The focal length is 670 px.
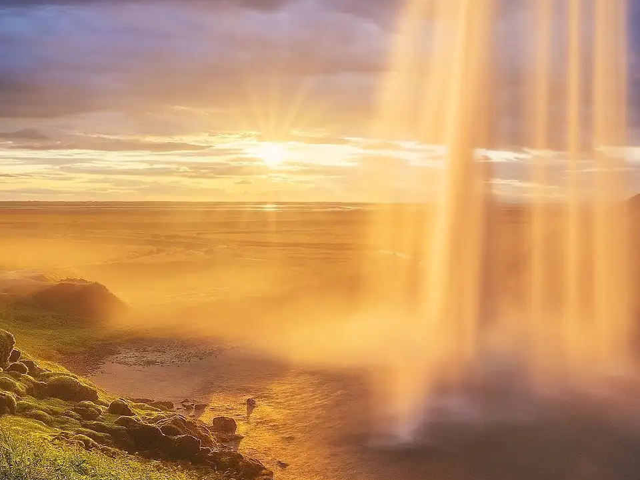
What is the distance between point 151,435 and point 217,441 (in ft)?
12.6

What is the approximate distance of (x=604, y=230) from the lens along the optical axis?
5850 cm

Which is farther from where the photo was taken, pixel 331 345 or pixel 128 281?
pixel 128 281

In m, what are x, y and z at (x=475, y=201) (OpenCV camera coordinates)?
(16.83, -4.23, 70.62)

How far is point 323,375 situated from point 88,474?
82.8ft

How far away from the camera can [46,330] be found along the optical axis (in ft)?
161

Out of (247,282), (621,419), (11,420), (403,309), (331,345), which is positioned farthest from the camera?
(247,282)

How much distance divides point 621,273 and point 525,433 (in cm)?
2798

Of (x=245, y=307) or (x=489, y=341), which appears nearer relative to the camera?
(x=489, y=341)

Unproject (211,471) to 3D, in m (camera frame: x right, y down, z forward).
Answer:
(-3.85, 8.41, 25.77)

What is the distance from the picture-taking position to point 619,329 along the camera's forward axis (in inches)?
1888

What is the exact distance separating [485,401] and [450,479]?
9.35 m

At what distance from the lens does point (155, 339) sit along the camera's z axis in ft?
165

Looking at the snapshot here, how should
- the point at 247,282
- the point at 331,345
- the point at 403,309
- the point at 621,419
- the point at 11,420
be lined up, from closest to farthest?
the point at 11,420 < the point at 621,419 < the point at 331,345 < the point at 403,309 < the point at 247,282

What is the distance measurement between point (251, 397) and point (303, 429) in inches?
222

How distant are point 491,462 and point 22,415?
18.1 m

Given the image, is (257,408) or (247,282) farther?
(247,282)

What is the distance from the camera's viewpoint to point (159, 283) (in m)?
78.6

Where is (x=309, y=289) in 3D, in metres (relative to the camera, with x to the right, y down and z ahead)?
(-0.90, 5.24, 74.17)

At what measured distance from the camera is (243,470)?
86.2ft

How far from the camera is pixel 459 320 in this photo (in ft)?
184

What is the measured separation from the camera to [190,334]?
5196cm

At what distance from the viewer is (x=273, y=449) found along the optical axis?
98.3 feet
